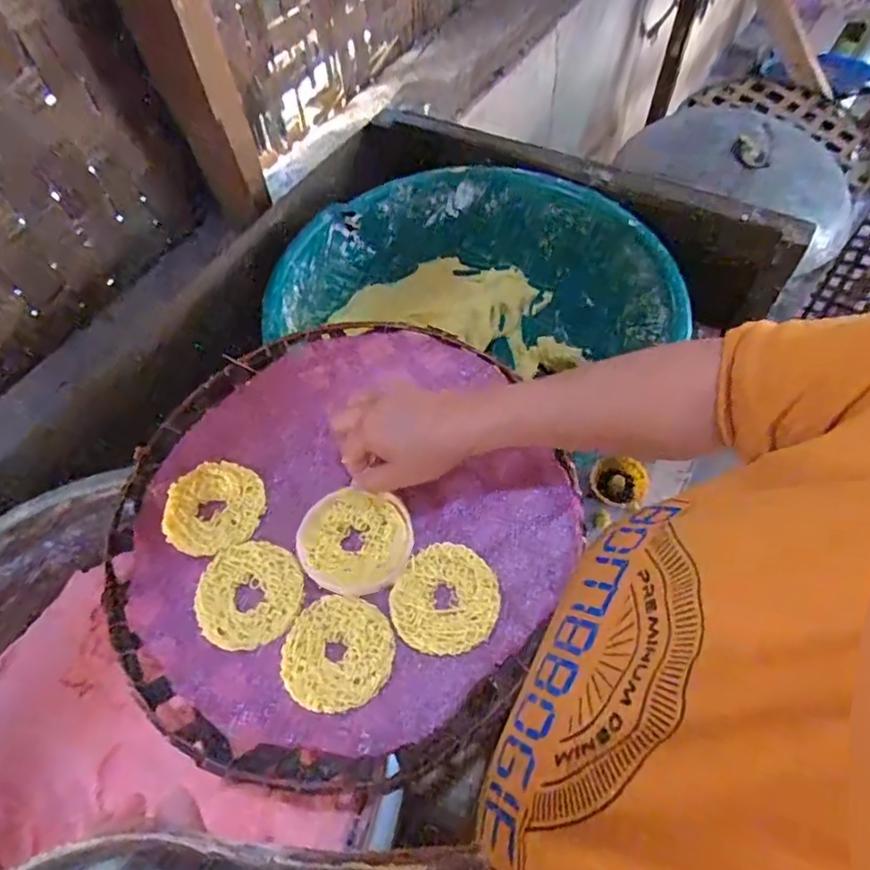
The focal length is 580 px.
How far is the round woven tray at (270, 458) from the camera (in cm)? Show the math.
Endpoints: (108, 544), (584, 544)
Actual size ≈ 38.9 cm
Apparent size = 584 - 108 = 476 px
Depth = focal length × actual size / apparent size = 580 × 38.9 / 476 = 47.4 cm
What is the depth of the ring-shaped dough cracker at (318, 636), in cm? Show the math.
Endpoints: (335, 594), (335, 714)
Actual size ≈ 8.6 cm
Apparent size = 714 - 594 = 120 px
Depth = focal length × actual size / apparent size = 580 × 8.6 / 120 = 41.6 cm
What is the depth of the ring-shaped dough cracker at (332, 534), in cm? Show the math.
Endpoints: (295, 542), (413, 542)
Actual size ≈ 9.3 cm
Apparent size = 413 - 295 = 118 px
Depth = focal length × actual size / apparent size = 580 × 9.3 / 118 = 45.7 cm
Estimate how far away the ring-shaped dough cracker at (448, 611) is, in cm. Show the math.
Endpoints: (444, 542), (444, 657)
Actual size ≈ 8.5 cm
Apparent size = 657 - 542 = 115 px
Depth = focal length × actual size / apparent size = 580 × 8.5 / 115 = 42.9 cm
